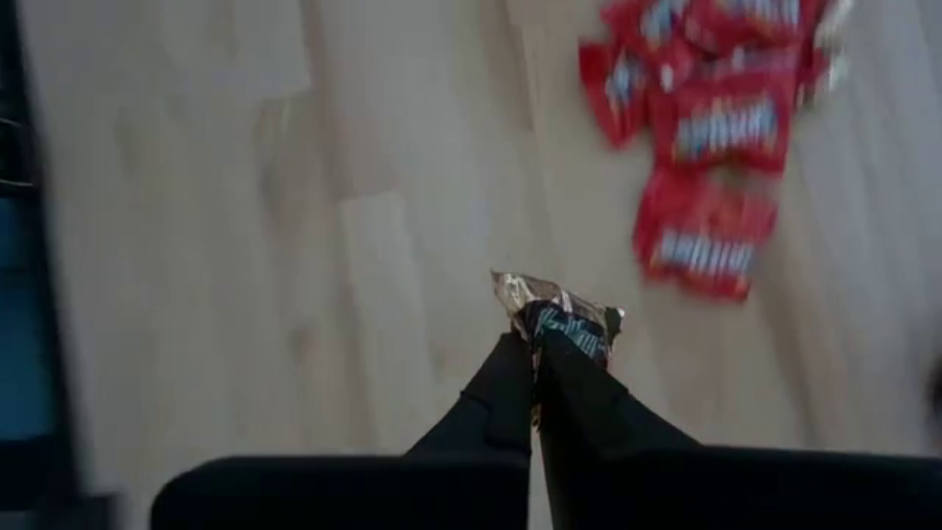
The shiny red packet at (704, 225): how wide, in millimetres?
71 mm.

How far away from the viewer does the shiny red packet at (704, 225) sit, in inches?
11.3 in.

